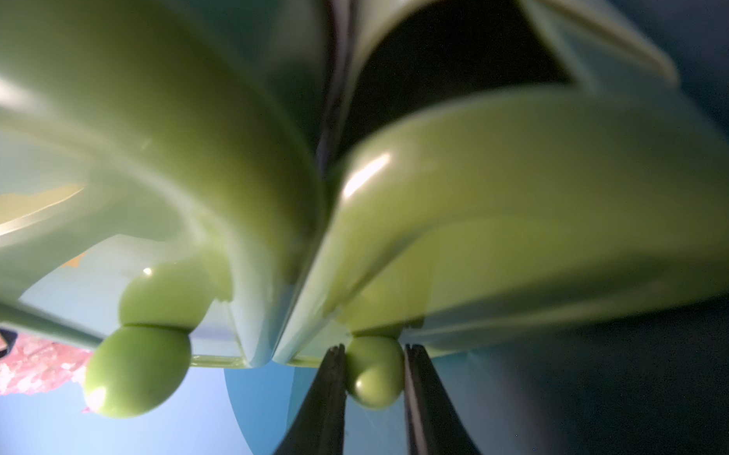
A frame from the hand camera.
How far is pixel (227, 406) from where the picture was taken? 67.9 cm
which is nearer, pixel (100, 347) or pixel (453, 374) Pixel (100, 347)
Pixel (300, 411) is how far from the camera? 7.2 cm
I'd like to know which is nearer the camera: pixel (186, 327) or pixel (207, 390). Pixel (186, 327)
What's the straight distance from pixel (186, 327) over to pixel (227, 406)? 76.4 cm
Say whether pixel (273, 370) is located less than 100 cm from the camera that shot this. (yes/no) Yes
Say how far pixel (453, 374) is from pixel (207, 390). 78.8 cm
